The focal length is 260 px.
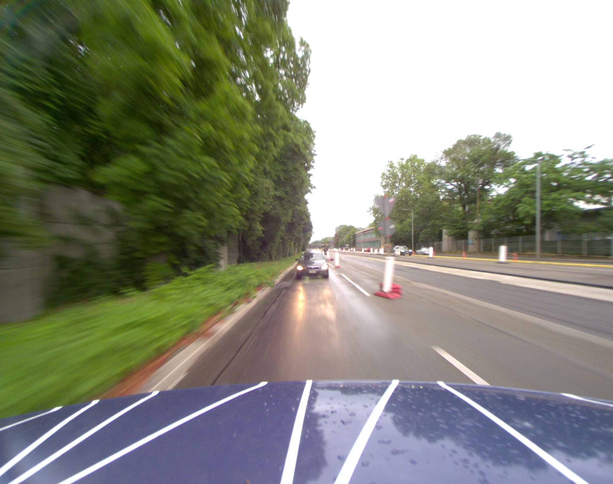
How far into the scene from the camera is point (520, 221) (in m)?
33.1

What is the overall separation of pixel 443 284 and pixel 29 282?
14.3 meters

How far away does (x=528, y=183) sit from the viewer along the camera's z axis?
3021cm

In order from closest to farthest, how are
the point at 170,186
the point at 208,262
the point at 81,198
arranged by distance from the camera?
1. the point at 170,186
2. the point at 81,198
3. the point at 208,262

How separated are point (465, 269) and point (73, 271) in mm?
19895

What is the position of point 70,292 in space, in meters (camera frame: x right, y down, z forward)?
(-8.41, 1.81, 9.18)

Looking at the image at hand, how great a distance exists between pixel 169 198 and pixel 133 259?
4.54 m

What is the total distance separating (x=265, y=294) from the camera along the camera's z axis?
924cm

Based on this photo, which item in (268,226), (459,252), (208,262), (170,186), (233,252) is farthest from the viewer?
(459,252)

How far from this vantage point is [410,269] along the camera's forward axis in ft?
61.1

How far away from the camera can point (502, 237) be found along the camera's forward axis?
124 feet

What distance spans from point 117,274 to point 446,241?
56.5 m

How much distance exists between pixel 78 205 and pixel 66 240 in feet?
5.15

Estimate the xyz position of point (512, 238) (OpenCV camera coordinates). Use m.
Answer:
(31.82, -0.48, 39.09)

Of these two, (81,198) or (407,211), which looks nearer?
(81,198)

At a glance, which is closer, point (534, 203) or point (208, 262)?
point (208, 262)

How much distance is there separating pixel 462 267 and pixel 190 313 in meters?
17.9

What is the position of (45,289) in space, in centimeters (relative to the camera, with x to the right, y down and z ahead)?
(-889, 165, 878)

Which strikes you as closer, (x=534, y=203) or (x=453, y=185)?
(x=534, y=203)

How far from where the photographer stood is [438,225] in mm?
56258

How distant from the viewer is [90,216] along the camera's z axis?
1053cm

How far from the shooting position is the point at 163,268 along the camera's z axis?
10099 millimetres

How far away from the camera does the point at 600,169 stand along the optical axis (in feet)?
86.9
